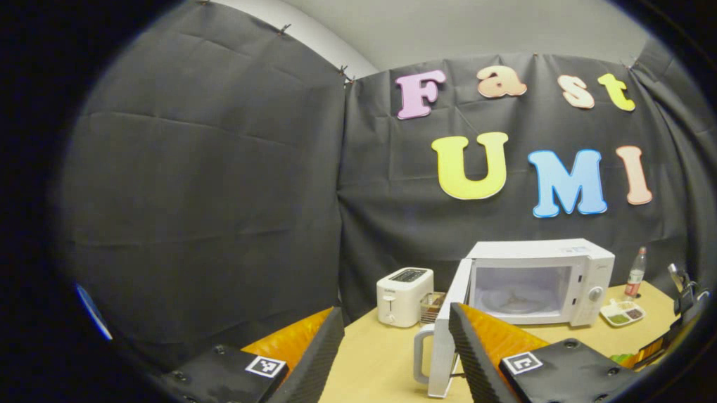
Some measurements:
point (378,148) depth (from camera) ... 111.2 centimetres.
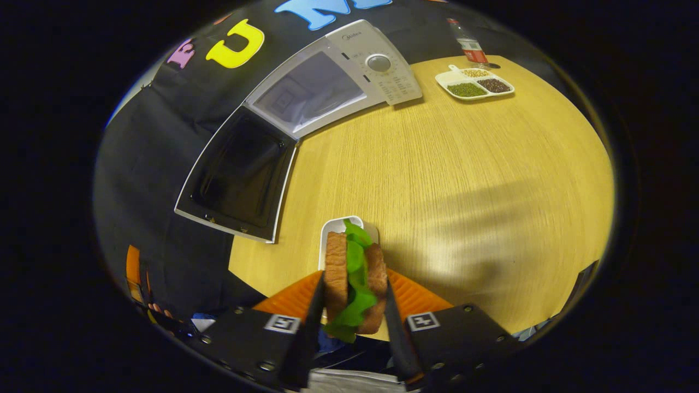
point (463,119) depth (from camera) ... 23.3 centimetres.
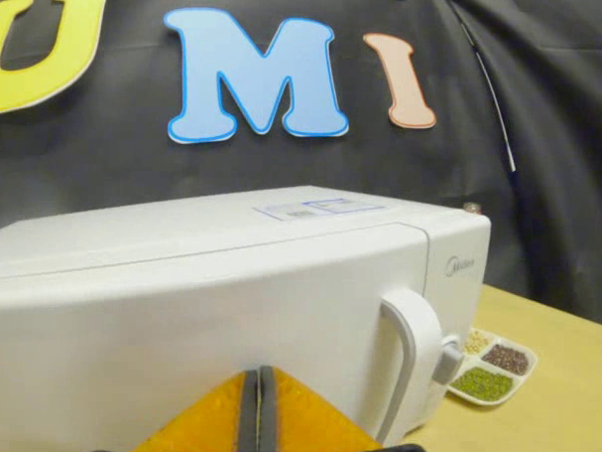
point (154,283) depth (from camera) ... 11.5 centimetres.
